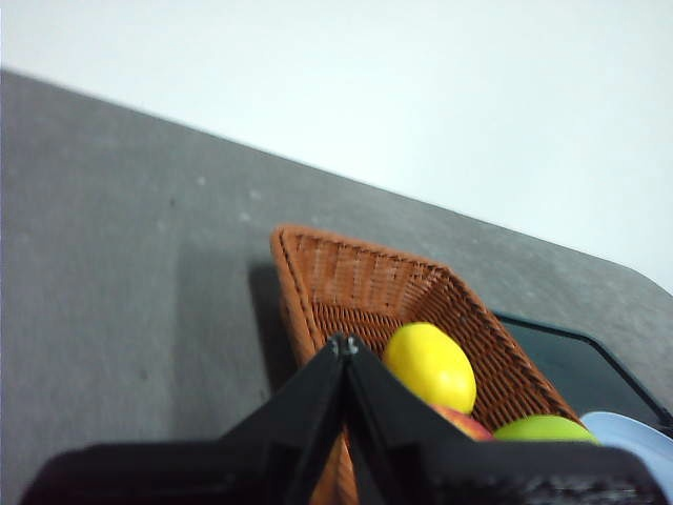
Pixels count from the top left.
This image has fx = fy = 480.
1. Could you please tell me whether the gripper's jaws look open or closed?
They look closed.
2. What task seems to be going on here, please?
Possibly moving fruit into or out of a basket.
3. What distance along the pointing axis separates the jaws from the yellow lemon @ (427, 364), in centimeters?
Approximately 15.3 cm.
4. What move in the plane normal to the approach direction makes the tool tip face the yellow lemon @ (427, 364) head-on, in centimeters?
5.4 cm right and 10.6 cm down in the tool frame.
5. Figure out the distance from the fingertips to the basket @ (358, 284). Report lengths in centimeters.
30.0 cm in a straight line.
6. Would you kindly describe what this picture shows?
A dark gripper is in front of a brown woven basket holding a yellow fruit and other red and green fruit-like items, on a grey surface with a dark tray-like object and a light blue object to the right.
